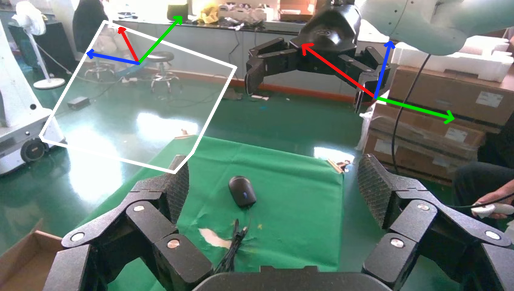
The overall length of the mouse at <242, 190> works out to 9.6 cm.
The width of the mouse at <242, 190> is 6.3 cm.
